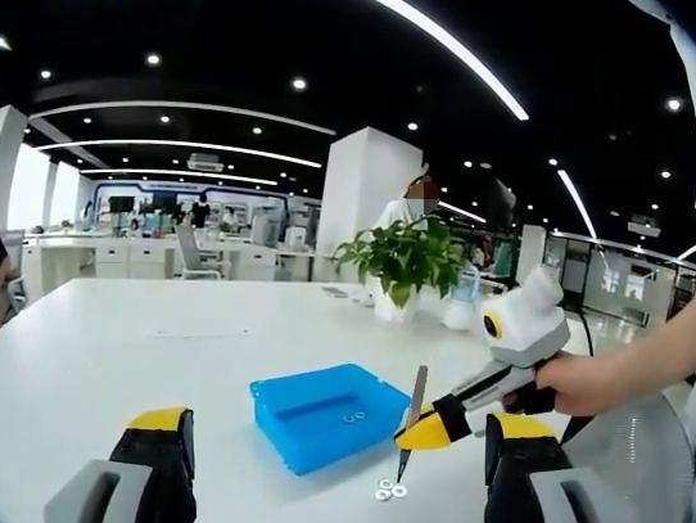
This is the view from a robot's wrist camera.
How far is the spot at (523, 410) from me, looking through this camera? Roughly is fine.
0.18 metres
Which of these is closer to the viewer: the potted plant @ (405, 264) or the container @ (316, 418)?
The container
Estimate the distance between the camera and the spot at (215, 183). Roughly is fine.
4.81 metres
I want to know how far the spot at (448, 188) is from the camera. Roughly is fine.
4.70 metres
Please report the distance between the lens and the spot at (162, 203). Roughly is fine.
4.31 metres
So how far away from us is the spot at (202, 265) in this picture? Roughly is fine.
1.99 metres
